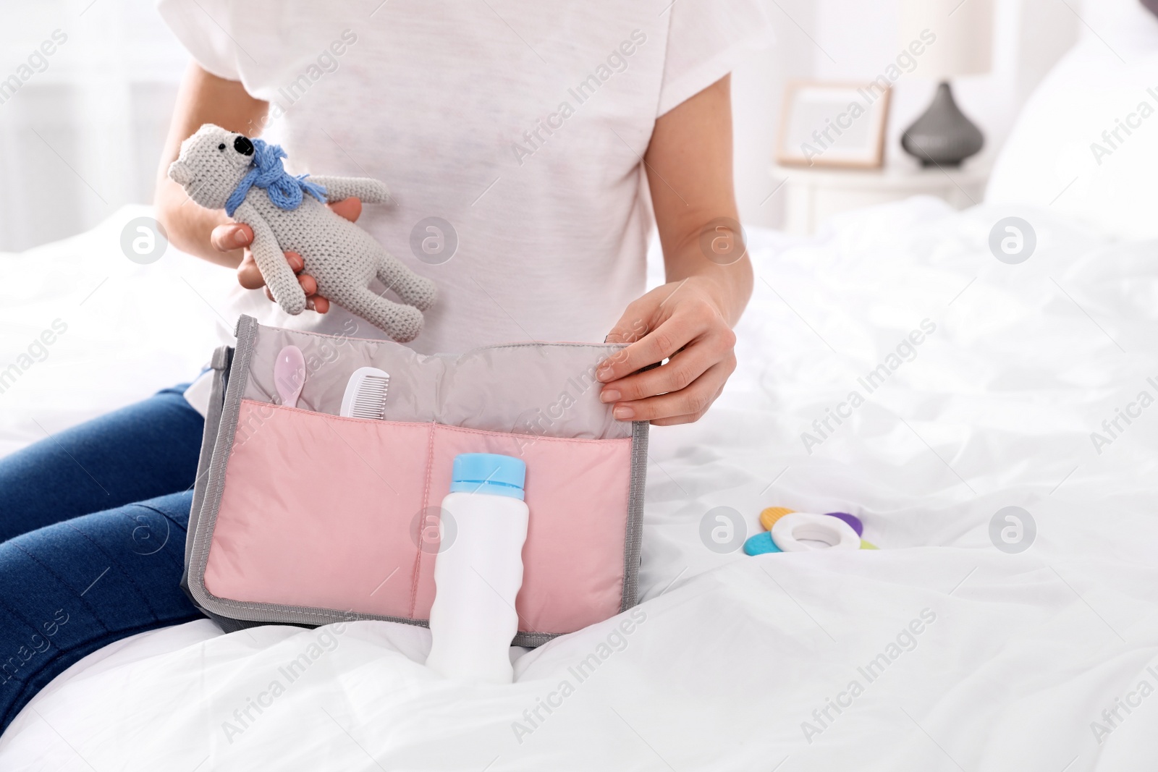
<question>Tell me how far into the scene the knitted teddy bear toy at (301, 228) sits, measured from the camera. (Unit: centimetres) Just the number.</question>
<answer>101.6</answer>
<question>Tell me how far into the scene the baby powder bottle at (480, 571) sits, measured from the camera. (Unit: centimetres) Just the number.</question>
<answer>86.9</answer>
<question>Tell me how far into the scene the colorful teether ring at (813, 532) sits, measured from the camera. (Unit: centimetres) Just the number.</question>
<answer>101.9</answer>
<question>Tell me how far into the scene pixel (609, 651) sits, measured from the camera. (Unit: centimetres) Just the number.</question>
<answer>86.3</answer>
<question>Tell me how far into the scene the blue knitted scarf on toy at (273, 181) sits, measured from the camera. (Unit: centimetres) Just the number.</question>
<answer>100.8</answer>
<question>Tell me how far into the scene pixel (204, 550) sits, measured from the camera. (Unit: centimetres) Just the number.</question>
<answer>90.6</answer>
